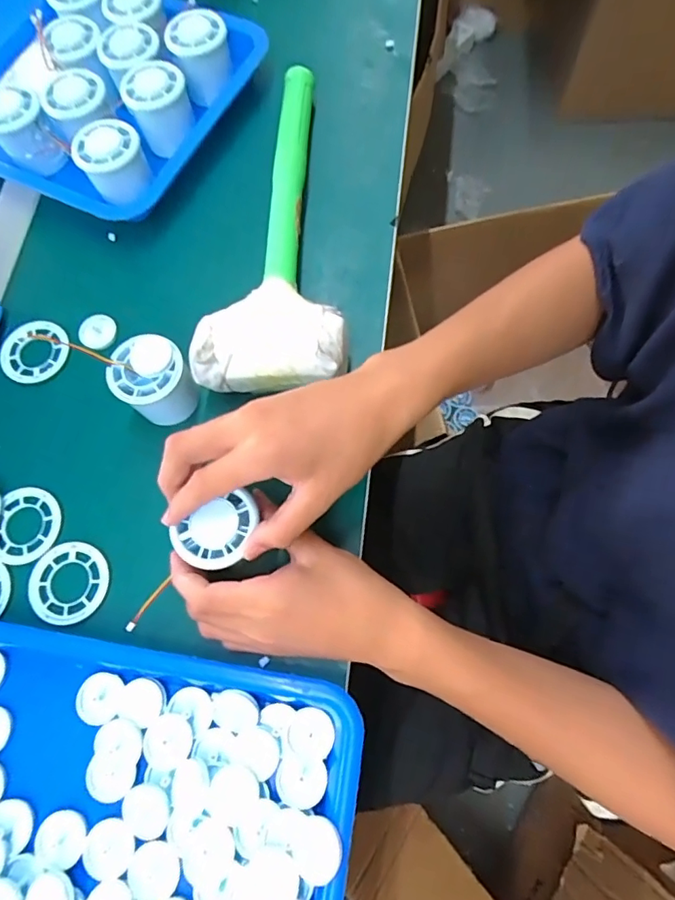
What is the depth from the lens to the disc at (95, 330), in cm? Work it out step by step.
Edge pixels: (77, 332), (117, 332)
Physical span across the view ~ 3.4 cm
Span in the image = 117 - 77 = 40 px
Focal length ~ 500 px
Distance from the camera = focal length * physical span / span in the image = 500 * 3.4 / 40 = 42.5 cm
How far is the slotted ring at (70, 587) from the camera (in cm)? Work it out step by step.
Edge pixels: (67, 542), (67, 627)
Physical span across the view ~ 6.3 cm
Span in the image = 627 - 542 = 85 px
Distance from the camera = focal length * physical span / span in the image = 500 * 6.3 / 85 = 37.1 cm
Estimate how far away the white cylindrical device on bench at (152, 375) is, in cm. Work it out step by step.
Edge pixels: (108, 388), (198, 388)
Physical span across the view ~ 7.1 cm
Span in the image = 198 - 108 = 90 px
Distance from the camera = focal length * physical span / span in the image = 500 * 7.1 / 90 = 39.4 cm
